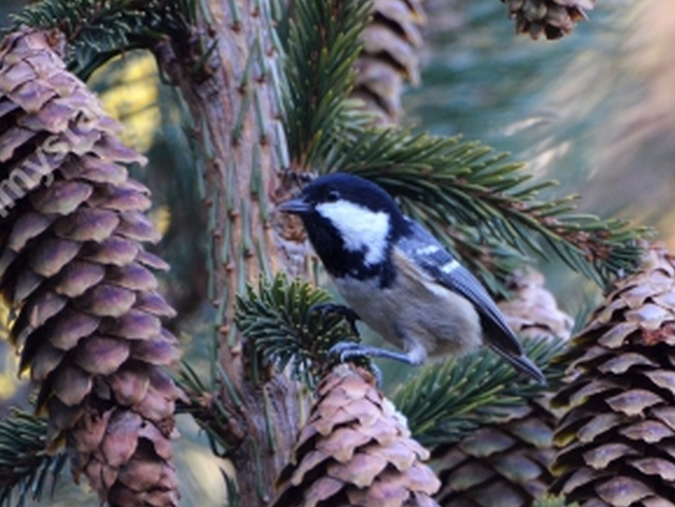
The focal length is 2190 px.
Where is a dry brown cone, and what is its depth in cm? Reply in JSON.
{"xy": [82, 288], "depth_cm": 54.5}
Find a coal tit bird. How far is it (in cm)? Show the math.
Pixel: (400, 276)
Endpoints: (302, 192), (545, 382)
Apparent size = sqrt((545 - 302)^2 + (382 - 192)^2) = 308 px
Actual size: about 10.7 cm
Depth = focal length * actual size / apparent size = 2190 * 10.7 / 308 = 76.1 cm
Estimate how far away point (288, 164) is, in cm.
62.6
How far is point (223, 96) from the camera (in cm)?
62.1
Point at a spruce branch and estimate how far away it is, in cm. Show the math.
Pixel: (486, 202)
Endpoints: (342, 139), (638, 262)
Apparent size = sqrt((638 - 342)^2 + (262 - 139)^2) = 321 px
Actual size: about 9.2 cm
Depth = focal length * actual size / apparent size = 2190 * 9.2 / 321 = 62.8 cm
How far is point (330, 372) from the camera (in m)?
0.58
